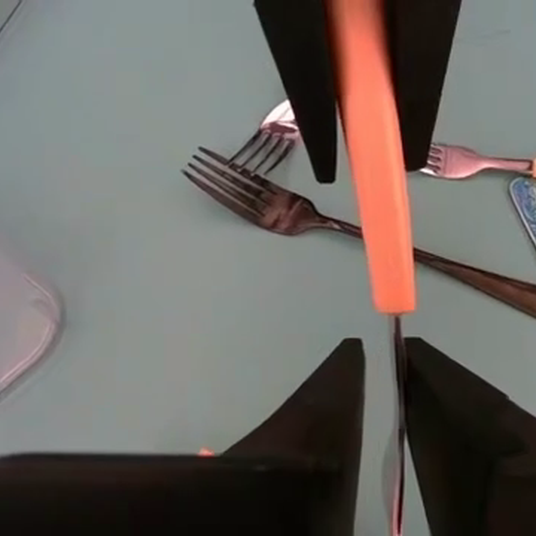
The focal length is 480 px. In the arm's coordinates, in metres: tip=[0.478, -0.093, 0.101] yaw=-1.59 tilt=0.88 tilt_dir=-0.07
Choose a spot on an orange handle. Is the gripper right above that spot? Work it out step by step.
Orange handle: at (374, 194)
Spot straight below the gripper: (345, 446)
Error right in the image ≈ -0.004 m
Error up in the image ≈ 0.024 m
Image right, in the arm's axes = (cos(yaw), sin(yaw)) = (cos(-1.59), sin(-1.59)) = (-0.019, -1.000)
Image up, in the arm's axes = (-sin(yaw), cos(yaw)) = (1.000, -0.019)
Move = error right × image right + error up × image up = -0.004 × (-0.019, -1.000) + 0.024 × (1.000, -0.019) = (0.024, 0.004) m
New position = tip + move = (0.478, -0.093) + (0.024, 0.004) = (0.502, -0.089) m
Length of the move = √(0.024² + 0.004²) = 0.024 m
Lined up (within 0.02 m)? 0.024 ≥ 0.02, so no
